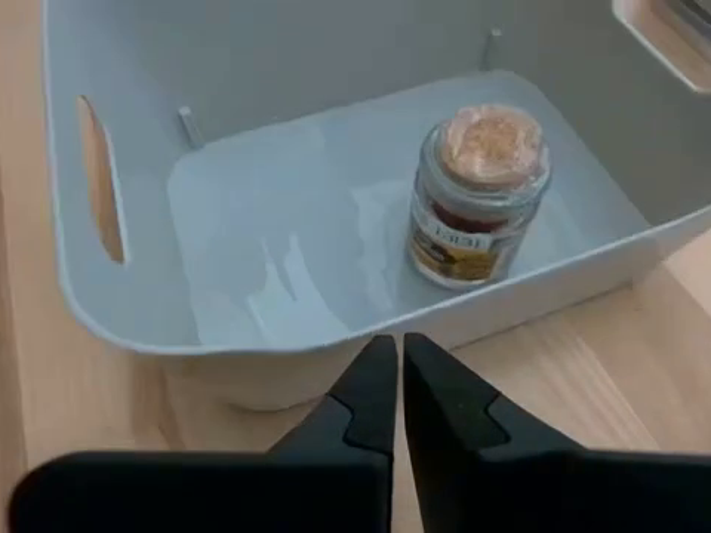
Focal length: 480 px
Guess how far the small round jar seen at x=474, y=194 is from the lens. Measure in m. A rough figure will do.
0.14
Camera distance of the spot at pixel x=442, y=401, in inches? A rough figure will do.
3
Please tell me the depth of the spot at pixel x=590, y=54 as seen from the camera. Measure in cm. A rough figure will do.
20
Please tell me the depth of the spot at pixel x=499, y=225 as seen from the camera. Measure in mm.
141
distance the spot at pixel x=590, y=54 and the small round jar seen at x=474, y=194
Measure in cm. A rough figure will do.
11
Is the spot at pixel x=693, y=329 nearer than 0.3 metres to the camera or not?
yes
